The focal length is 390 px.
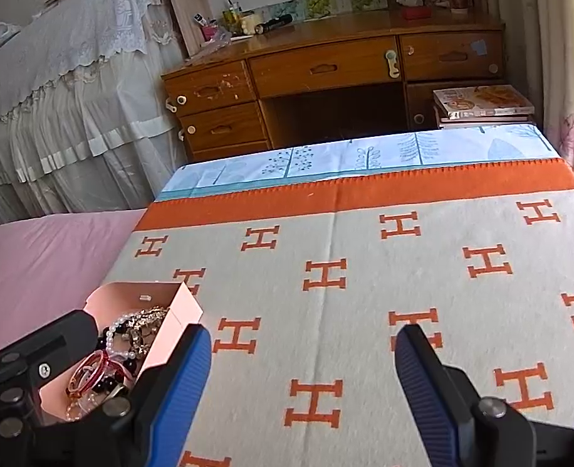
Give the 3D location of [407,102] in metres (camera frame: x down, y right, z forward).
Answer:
(-0.421, 0.383, 1.141)

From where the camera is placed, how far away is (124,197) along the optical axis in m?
1.55

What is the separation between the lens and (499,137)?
53.1 cm

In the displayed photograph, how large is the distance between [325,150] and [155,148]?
39.39 inches

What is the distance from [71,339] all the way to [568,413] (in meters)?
0.33

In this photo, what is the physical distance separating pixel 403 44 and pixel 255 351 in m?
1.03

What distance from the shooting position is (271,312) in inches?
15.16

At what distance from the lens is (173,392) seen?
89 mm

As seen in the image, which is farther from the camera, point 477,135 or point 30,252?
point 30,252

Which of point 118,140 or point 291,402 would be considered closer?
point 291,402

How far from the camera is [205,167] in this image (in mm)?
696

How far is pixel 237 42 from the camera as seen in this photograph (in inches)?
54.10

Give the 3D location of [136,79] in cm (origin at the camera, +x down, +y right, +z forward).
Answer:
(-58.4, -57.8, 130.4)

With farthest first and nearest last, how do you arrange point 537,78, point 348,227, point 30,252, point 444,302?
1. point 30,252
2. point 537,78
3. point 348,227
4. point 444,302

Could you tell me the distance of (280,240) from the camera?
47.1 centimetres

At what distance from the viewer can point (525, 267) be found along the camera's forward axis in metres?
0.33

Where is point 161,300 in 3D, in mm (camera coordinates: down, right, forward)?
(75, -140, 410)

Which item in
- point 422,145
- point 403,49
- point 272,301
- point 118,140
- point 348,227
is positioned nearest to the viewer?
point 272,301

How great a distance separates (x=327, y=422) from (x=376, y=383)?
0.05 meters

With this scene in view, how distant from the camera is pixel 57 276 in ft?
2.56

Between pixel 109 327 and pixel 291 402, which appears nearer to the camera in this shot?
pixel 291 402

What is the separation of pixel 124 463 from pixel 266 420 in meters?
0.26

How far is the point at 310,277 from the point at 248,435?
0.18 meters
